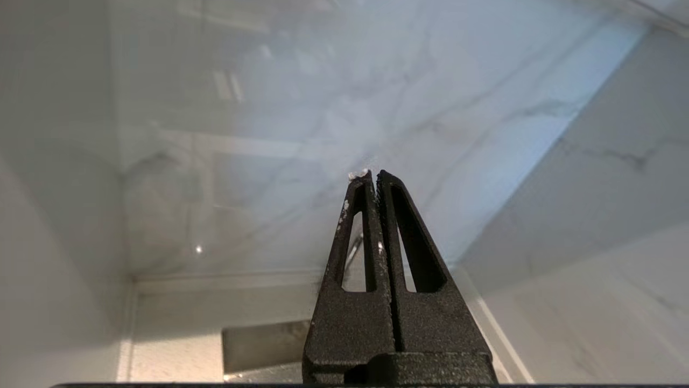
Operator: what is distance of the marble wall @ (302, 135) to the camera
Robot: Roughly 571 mm.
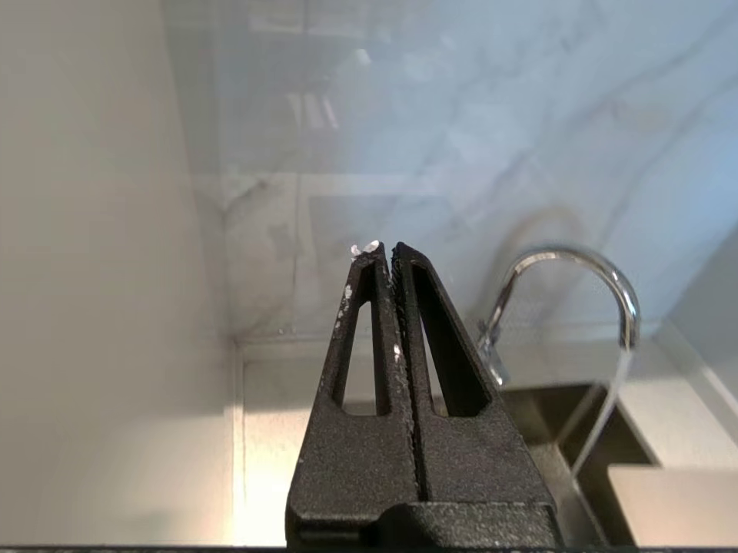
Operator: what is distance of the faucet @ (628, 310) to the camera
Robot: Roughly 656 mm.
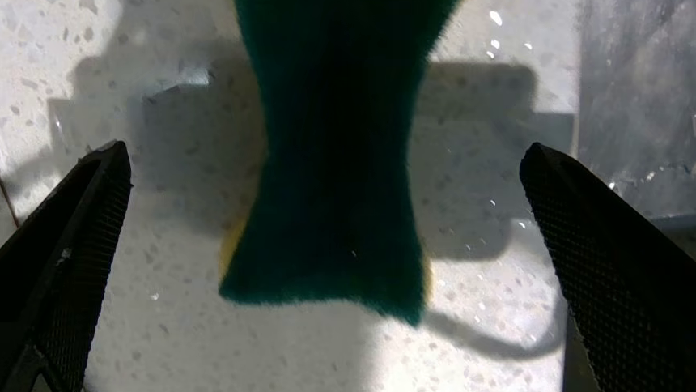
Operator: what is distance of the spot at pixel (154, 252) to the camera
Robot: Roughly 176 mm.
